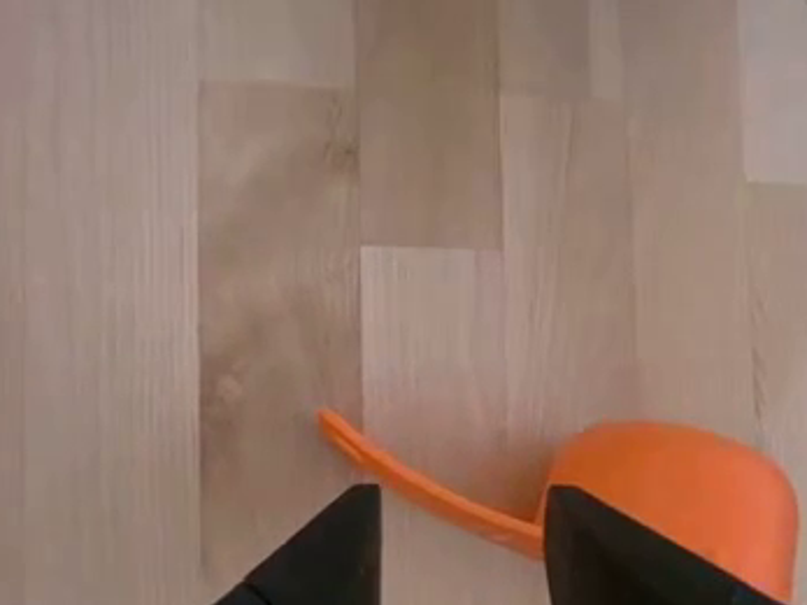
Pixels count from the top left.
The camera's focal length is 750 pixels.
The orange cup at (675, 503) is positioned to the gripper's right.
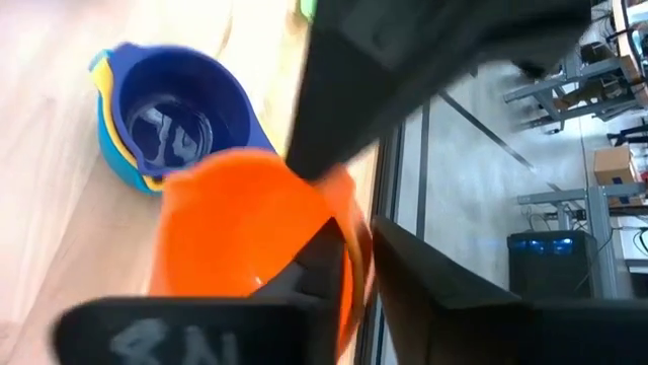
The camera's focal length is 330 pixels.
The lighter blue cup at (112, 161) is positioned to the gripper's left.
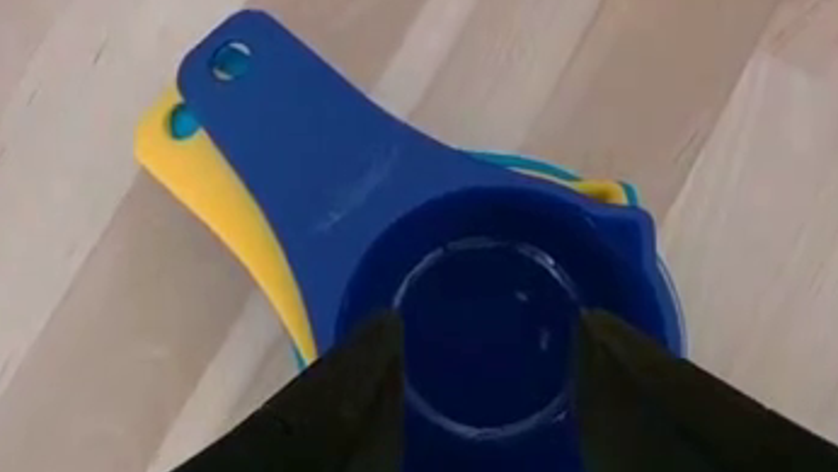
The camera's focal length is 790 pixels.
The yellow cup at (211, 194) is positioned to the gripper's left.
